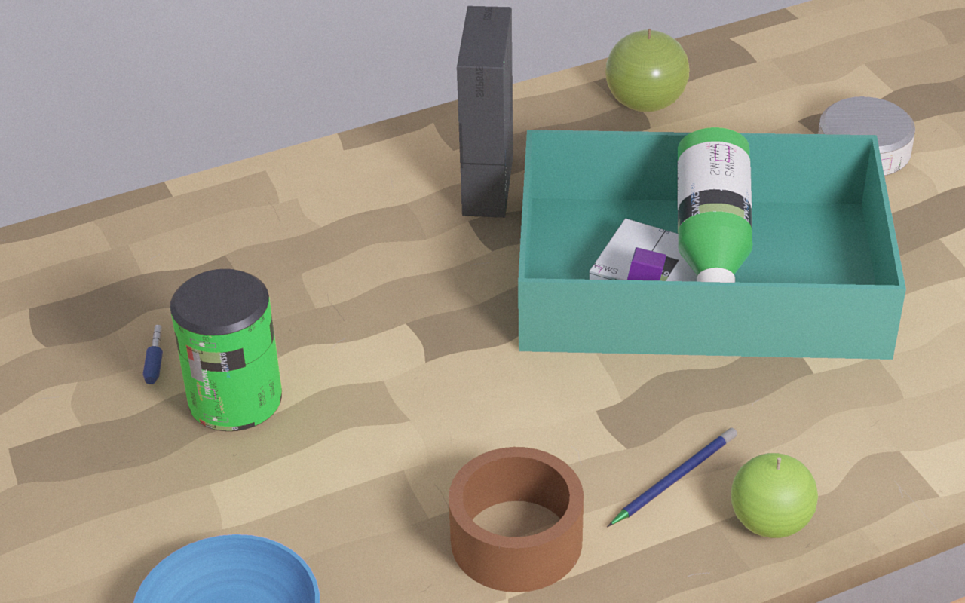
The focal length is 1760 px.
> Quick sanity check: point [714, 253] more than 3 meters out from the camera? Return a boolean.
False
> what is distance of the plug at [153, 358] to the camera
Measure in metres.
About 1.41 meters.
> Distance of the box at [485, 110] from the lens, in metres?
About 1.47 meters.
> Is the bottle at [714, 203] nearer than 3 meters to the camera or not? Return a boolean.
True
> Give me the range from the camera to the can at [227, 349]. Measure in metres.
About 1.30 meters.
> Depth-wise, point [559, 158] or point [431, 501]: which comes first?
Point [431, 501].
